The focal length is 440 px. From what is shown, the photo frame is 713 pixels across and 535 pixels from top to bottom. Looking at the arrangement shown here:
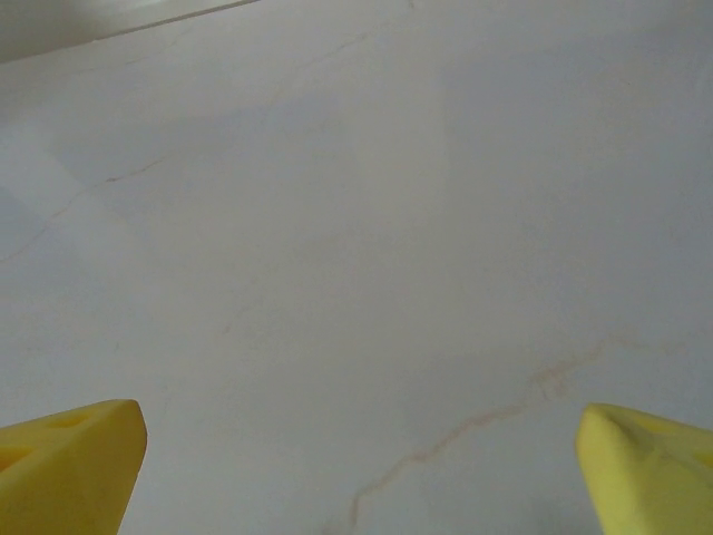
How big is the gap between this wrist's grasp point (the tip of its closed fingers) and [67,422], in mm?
56

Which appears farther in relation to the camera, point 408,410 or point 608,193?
point 608,193

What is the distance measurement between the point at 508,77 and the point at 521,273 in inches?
5.39

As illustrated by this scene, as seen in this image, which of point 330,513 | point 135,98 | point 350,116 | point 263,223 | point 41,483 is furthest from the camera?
point 135,98

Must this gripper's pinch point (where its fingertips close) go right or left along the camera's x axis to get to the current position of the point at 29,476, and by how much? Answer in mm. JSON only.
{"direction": "left", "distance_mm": 49}

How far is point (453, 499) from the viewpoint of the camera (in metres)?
0.135

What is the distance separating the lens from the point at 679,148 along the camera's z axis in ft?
0.634

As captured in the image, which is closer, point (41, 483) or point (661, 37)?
point (41, 483)

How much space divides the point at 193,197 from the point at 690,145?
251 millimetres

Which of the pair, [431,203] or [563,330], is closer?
[563,330]

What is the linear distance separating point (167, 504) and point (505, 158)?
20.6cm

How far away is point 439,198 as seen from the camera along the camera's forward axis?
0.209 meters

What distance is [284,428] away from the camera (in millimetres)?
161

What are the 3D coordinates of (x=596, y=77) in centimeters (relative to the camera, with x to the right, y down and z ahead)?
(13.0, -10.2, 23.4)

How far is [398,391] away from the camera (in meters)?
0.159

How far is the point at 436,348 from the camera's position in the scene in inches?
6.51

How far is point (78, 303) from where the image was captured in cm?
22.4

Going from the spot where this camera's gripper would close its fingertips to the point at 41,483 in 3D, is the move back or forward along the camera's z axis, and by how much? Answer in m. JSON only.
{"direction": "back", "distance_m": 0.028}

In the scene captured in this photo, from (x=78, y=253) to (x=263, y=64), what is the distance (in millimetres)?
189

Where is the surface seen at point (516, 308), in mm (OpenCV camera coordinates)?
(62, 16, 167)

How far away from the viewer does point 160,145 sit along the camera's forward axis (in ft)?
0.969

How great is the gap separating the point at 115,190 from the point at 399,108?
185 millimetres

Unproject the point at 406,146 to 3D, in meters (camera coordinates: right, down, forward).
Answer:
(0.028, -0.065, 0.236)

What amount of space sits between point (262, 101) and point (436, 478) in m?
0.255

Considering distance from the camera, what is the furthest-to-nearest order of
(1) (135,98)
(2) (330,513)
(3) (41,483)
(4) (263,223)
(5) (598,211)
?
(1) (135,98)
(4) (263,223)
(5) (598,211)
(2) (330,513)
(3) (41,483)

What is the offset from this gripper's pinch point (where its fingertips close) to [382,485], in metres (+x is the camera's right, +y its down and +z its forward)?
(0.008, 0.037, 0.048)

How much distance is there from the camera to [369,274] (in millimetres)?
192
